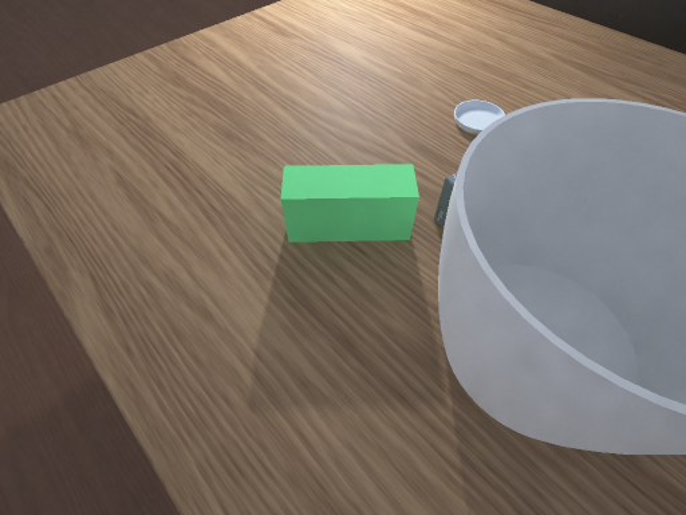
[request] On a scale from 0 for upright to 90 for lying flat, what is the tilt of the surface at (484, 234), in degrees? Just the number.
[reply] 12
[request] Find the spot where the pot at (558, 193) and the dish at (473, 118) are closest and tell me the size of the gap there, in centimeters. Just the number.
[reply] 16.7
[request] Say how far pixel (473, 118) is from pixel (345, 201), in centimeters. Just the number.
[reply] 23.7
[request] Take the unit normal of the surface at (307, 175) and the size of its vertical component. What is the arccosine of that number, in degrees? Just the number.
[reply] 0
